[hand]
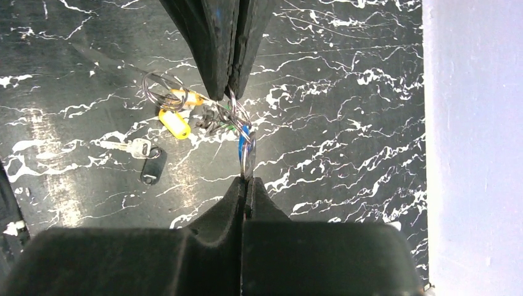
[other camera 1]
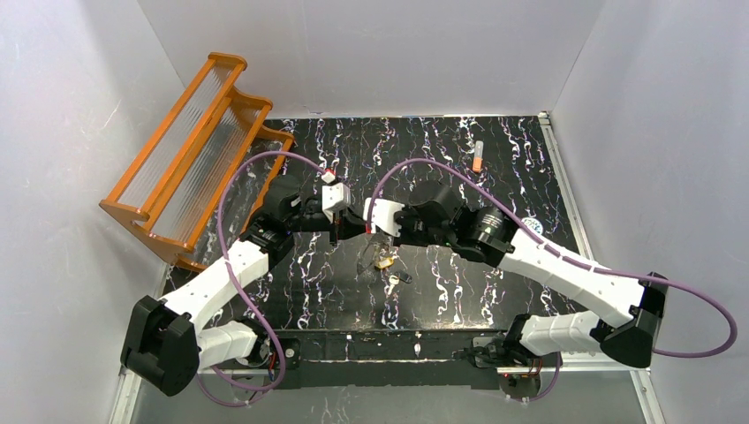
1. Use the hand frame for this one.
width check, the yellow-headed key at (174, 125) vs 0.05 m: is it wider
nope
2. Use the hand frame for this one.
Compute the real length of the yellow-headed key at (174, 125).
My estimate is 0.047 m.
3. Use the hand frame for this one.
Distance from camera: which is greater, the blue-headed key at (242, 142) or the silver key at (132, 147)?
The silver key is the farther one.
